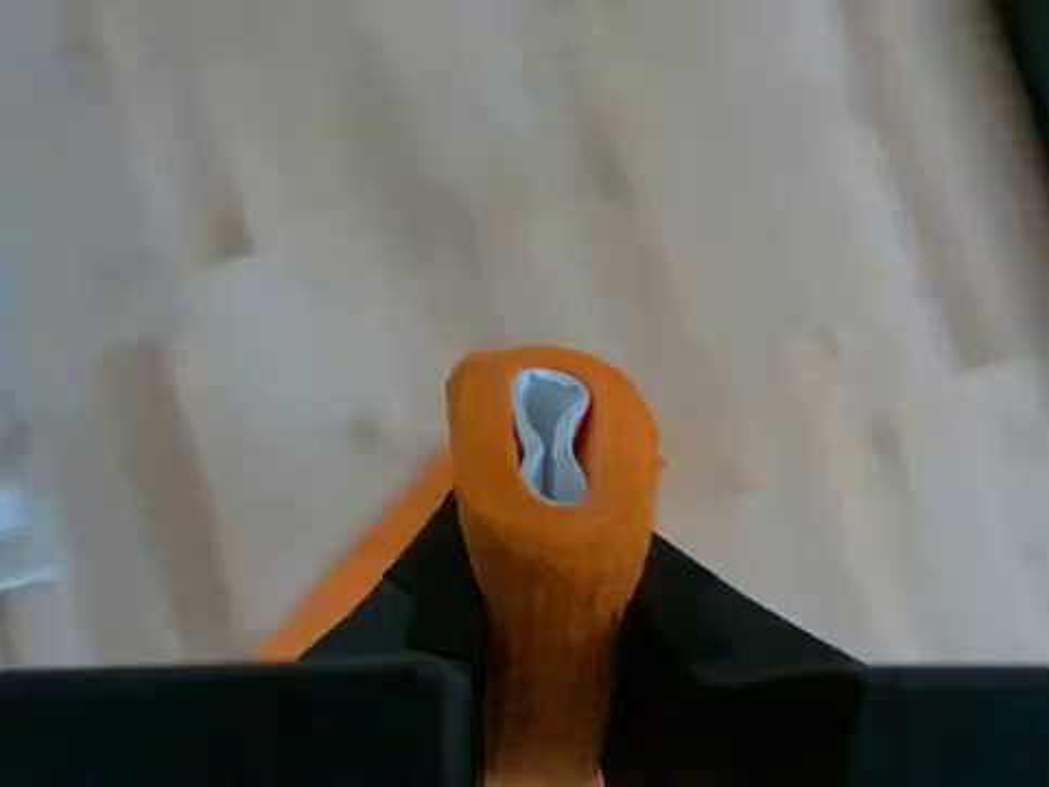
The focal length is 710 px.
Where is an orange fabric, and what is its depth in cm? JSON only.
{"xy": [556, 554], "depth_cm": 7.0}
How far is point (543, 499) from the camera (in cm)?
7.5
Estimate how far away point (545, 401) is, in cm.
8.5
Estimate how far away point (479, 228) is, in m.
0.30
